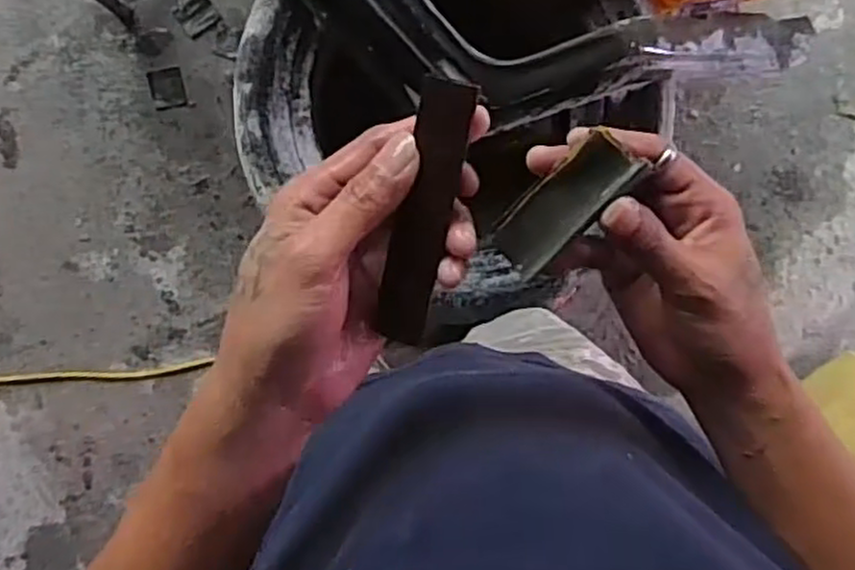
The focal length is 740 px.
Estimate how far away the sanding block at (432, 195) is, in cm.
31.6
